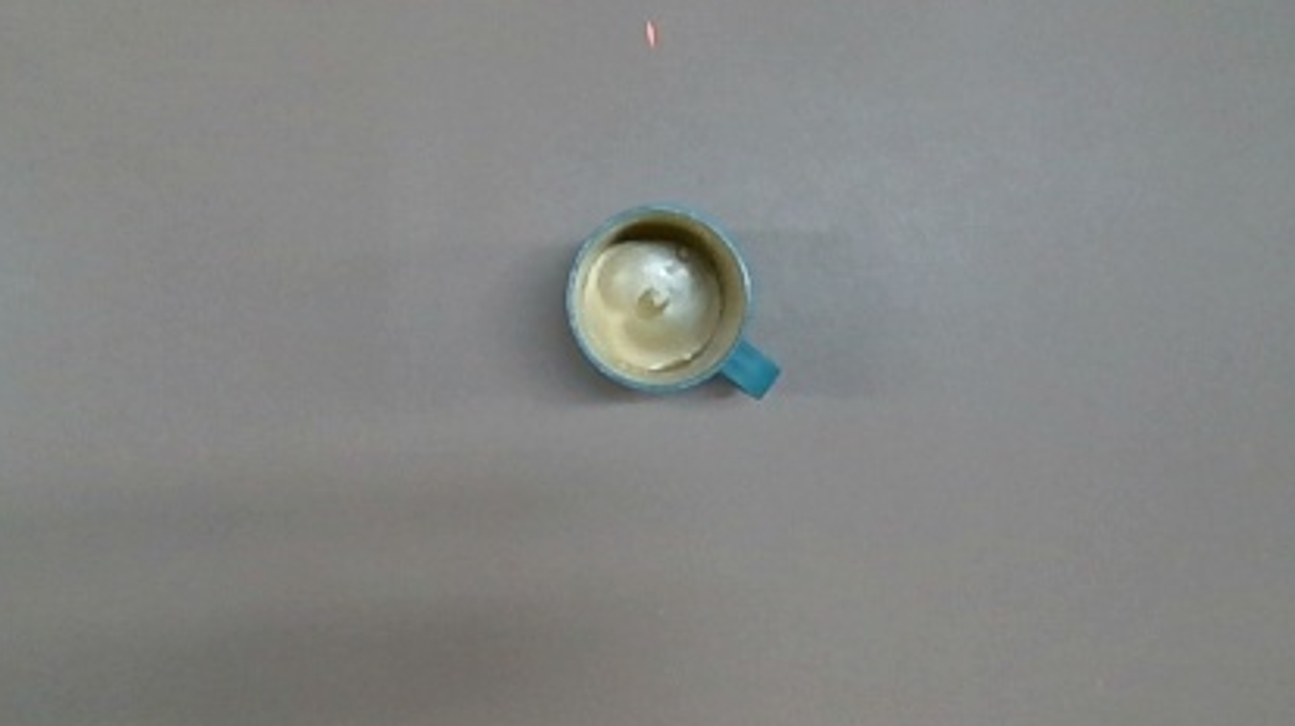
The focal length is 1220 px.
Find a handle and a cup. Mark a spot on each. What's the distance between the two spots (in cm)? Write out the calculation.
Handle: pixel (749, 367), depth ≈ 61.2 cm
Cup: pixel (658, 295), depth ≈ 62.6 cm
Difference across the image ≈ 5.9 cm
Depth difference = 62.6 - 61.2 = 1.4 cm
Distance = √(difference across the image² + depth difference²) = √(5.9² + 1.4²) = 6.1 cm
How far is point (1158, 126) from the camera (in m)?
0.62
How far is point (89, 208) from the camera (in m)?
0.63
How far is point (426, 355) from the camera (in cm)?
63.0
